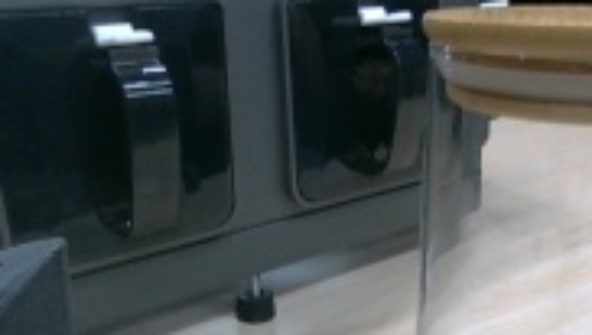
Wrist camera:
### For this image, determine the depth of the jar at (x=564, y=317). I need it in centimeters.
13.3 centimeters

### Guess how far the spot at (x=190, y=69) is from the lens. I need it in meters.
0.244 meters

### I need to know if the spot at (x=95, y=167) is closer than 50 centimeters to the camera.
yep

